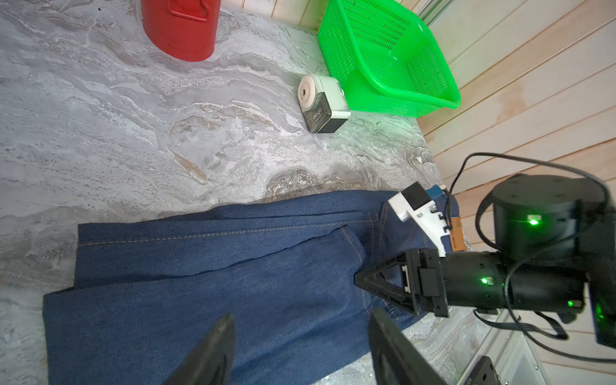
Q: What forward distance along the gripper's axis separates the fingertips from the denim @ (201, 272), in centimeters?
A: 10.6 centimeters
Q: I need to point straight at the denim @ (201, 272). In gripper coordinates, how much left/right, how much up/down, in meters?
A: left 0.106 meters; down 0.081 meters
